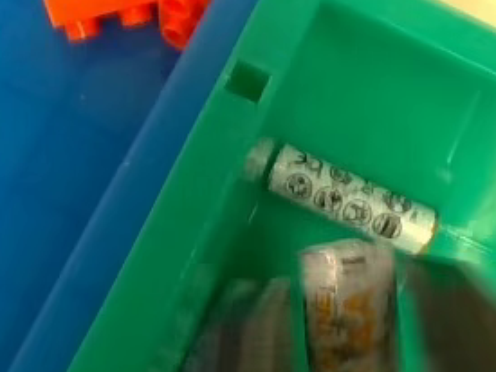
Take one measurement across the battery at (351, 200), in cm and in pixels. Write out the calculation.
Actual size ~ 1.3 cm
Edges: (342, 221), (361, 178)
Size in the image = sqrt((361 - 342)**2 + (221 - 178)**2) = 47 px
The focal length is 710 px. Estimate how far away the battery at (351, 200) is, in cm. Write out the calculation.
Distance from the camera = focal length * actual size / size in the image = 710 * 1.3 / 47 = 19.6 cm
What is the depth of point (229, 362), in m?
0.09
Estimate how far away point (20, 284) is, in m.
0.19
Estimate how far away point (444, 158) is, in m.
0.17
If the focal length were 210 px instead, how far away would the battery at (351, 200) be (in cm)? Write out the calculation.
Distance from the camera = focal length * actual size / size in the image = 210 * 1.3 / 47 = 5.8 cm
